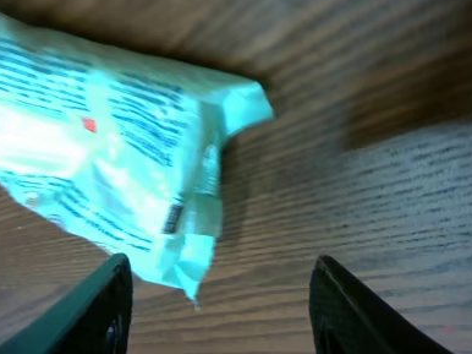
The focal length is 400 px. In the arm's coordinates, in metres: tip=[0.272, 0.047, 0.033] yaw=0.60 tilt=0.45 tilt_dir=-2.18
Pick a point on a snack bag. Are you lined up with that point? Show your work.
Snack bag: at (93, 123)
Going straight down, the gripper lands at: (273, 175)
Offset right in the picture ≈ -0.045 m
Offset up in the picture ≈ 0.022 m
Picture right, in the arm's axes = (cos(yaw), sin(yaw)) = (cos(0.60), sin(0.60)) = (0.825, 0.565)
Picture up, in the arm's axes = (-sin(yaw), cos(yaw)) = (-0.565, 0.825)
Move = offset right × picture right + offset up × picture up = -0.045 × (0.825, 0.565) + 0.022 × (-0.565, 0.825) = (-0.050, -0.007) m
New position = tip + move = (0.272, 0.047) + (-0.050, -0.007) = (0.222, 0.040) m
Distance to move = √((-0.050)² + (-0.007)²) = 0.050 m
Lined up (within 0.02 m)? 0.050 ≥ 0.02, so no
